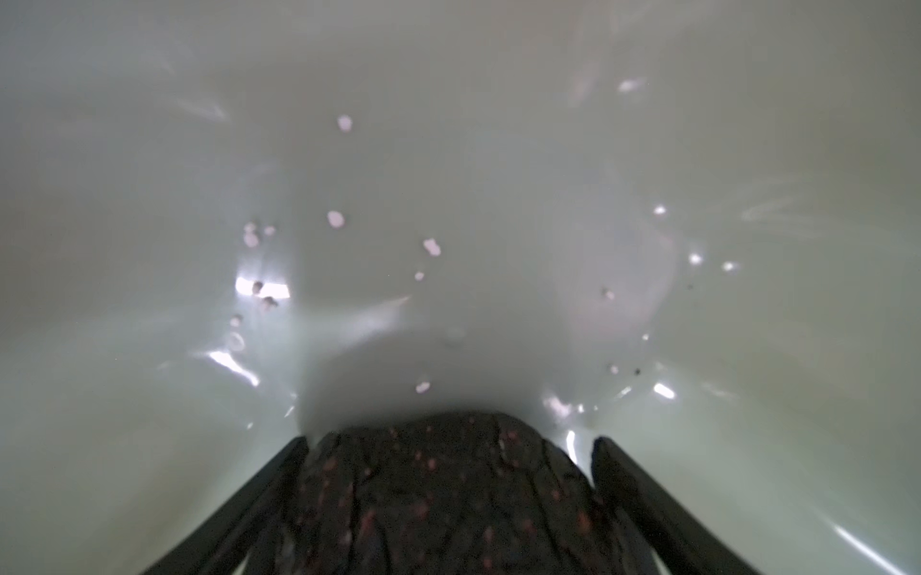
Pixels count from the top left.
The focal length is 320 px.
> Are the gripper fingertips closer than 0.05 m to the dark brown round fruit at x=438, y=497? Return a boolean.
True
